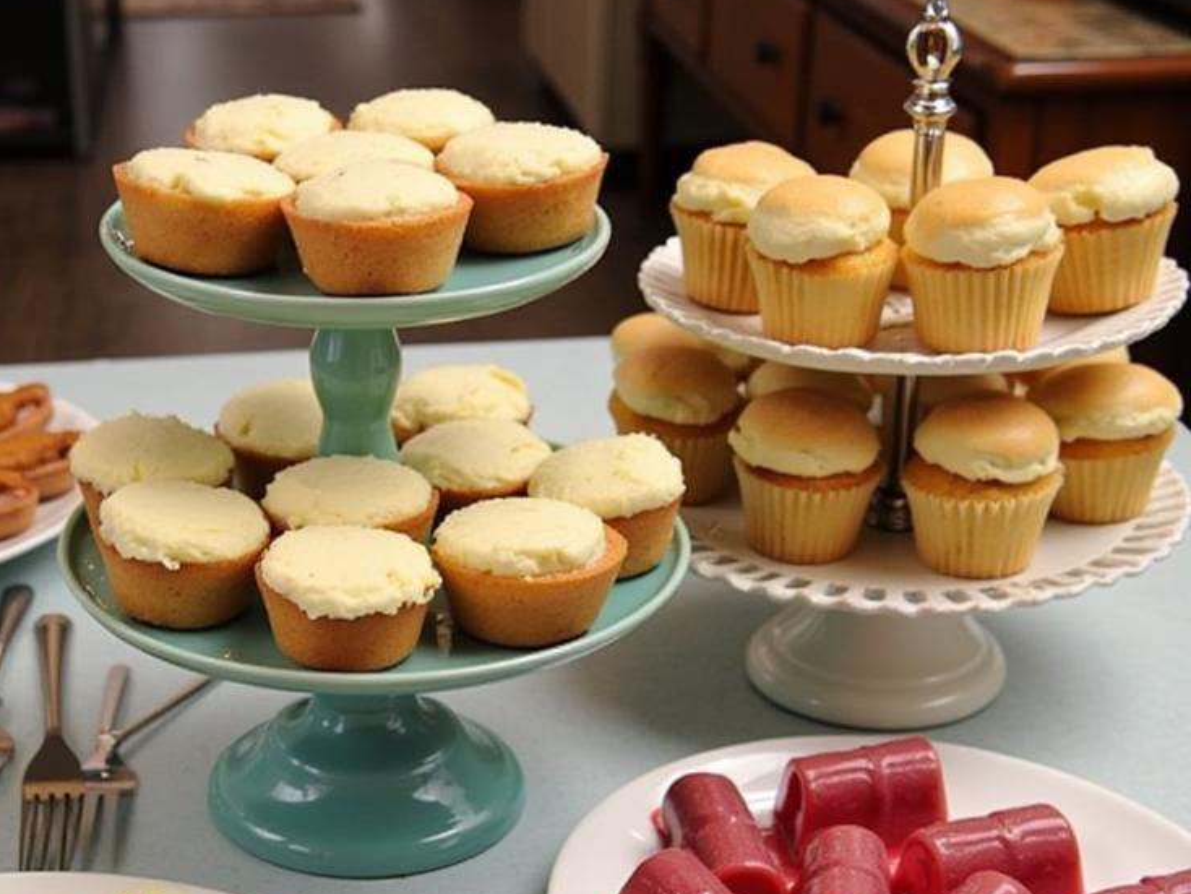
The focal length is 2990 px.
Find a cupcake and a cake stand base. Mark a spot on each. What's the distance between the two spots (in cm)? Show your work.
Cupcake: pixel (526, 568), depth ≈ 96.0 cm
Cake stand base: pixel (367, 789), depth ≈ 105.1 cm
Difference across the image ≈ 8.6 cm
Depth difference = 105.1 − 96.0 = 9.1 cm
Distance = √(difference across the image² + depth difference²) = √(8.6² + 9.1²) = 12.5 cm
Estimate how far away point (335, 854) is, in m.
1.033
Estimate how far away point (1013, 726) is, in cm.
111.7
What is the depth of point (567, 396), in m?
1.390
